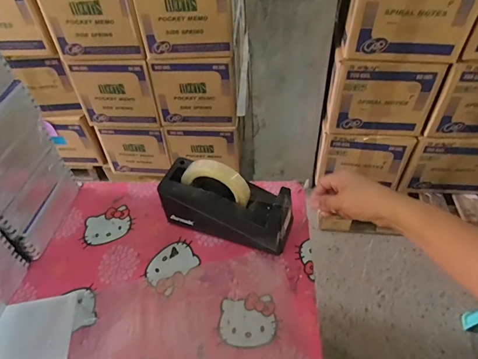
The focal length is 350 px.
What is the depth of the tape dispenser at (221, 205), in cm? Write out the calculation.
Opposite edges: (158, 183), (292, 224)
Physical span ≈ 21.6 cm
Span in the image = √((292 − 158)² + (224 − 183)²) = 140 px
Distance = focal length × physical span / span in the image = 350 × 21.6 / 140 = 54.0 cm
